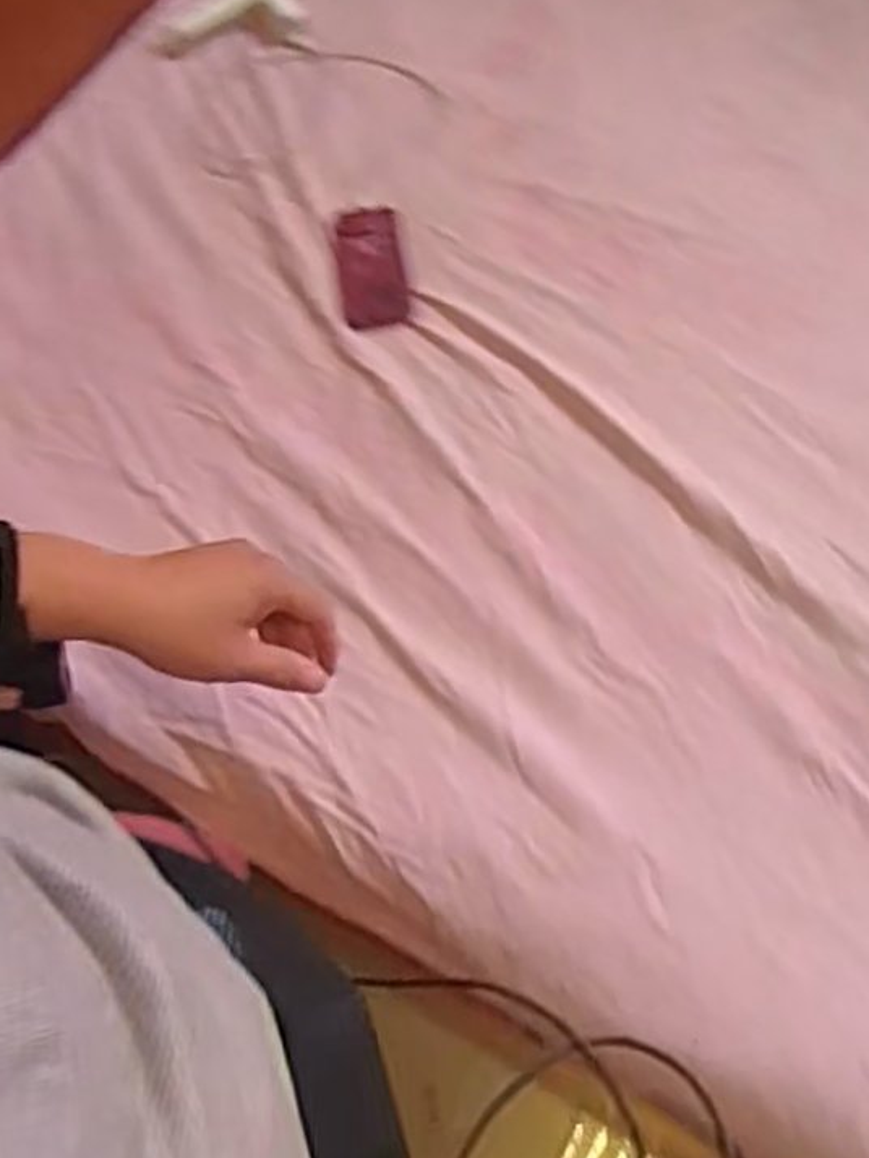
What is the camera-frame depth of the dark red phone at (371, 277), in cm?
128.0
